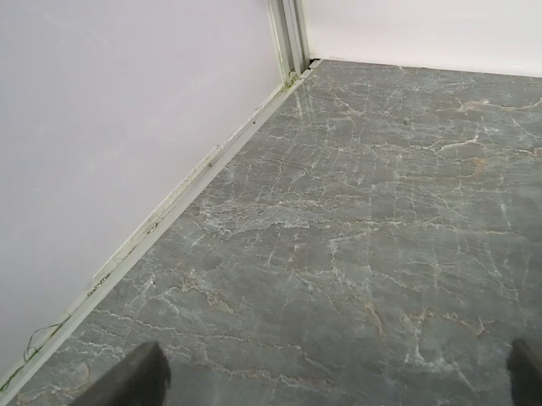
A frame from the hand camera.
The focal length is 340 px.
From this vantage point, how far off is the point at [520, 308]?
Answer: about 18.3 centimetres
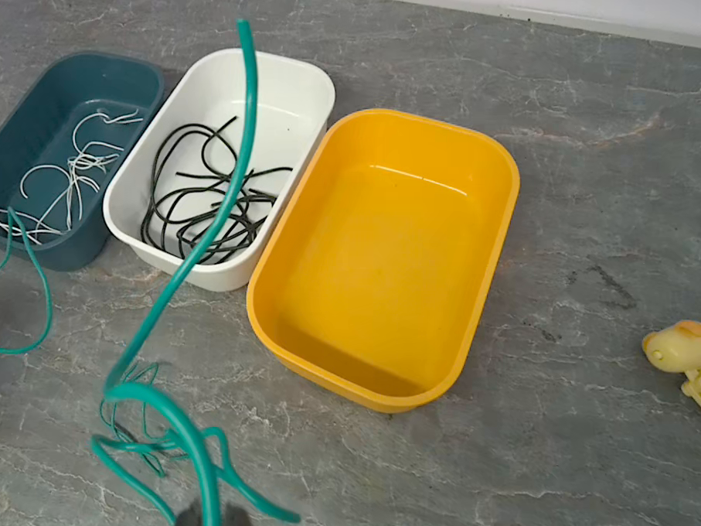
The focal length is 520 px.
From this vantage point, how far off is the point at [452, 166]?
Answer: about 51.9 centimetres
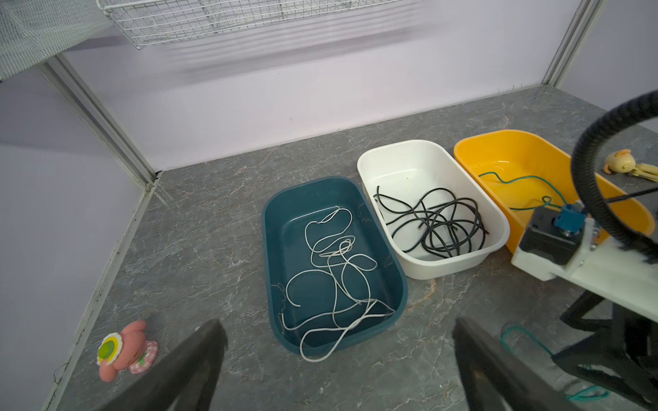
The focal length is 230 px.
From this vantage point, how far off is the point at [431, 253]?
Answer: about 35.3 centimetres
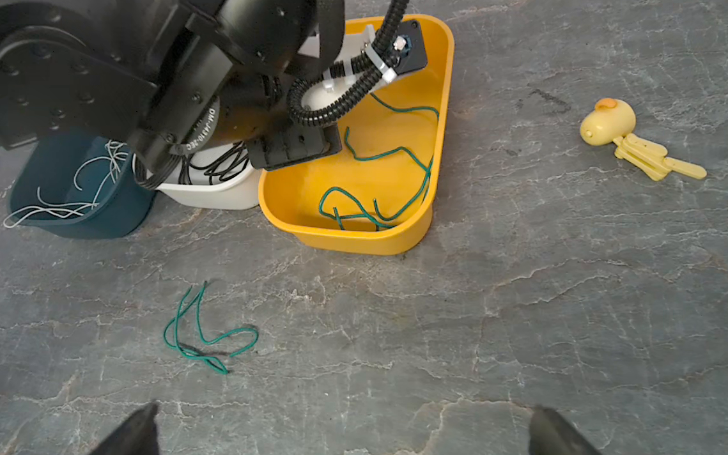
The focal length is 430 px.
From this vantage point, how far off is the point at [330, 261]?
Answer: about 41.8 centimetres
